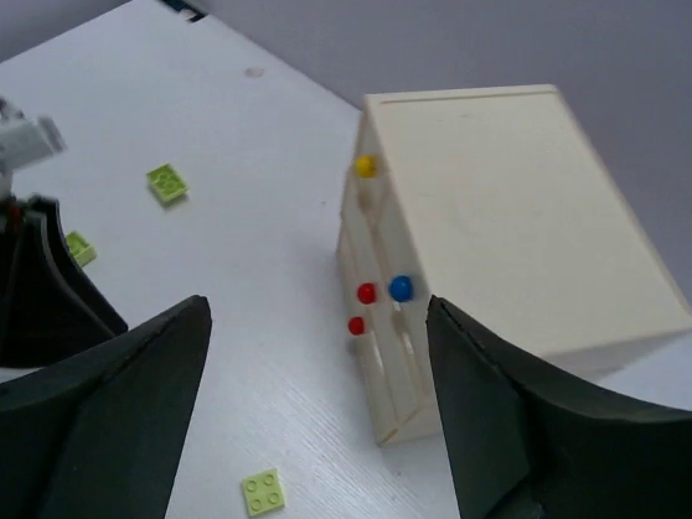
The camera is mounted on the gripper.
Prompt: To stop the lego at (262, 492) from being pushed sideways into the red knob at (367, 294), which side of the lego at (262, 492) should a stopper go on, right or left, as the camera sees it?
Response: right

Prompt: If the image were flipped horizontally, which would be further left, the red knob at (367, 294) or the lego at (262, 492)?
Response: the red knob

